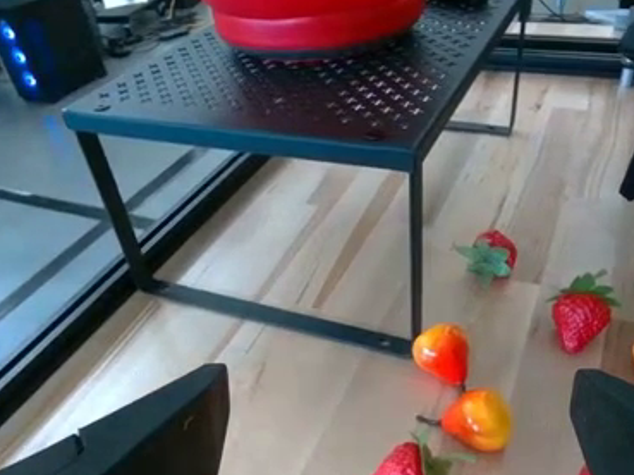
Input: Do you know how wide the strawberry at (x=583, y=300) is? I need it in centimeters. Digits only.
Output: 3.7
Input: For this image, determine the depth of the black perforated metal stand at (x=354, y=111). I need it in centimeters. Digits only.
Output: 28.8
Input: What is the distance between the camera and the strawberry at (x=583, y=300)? I need it in centimeters. Digits only.
Output: 32.6
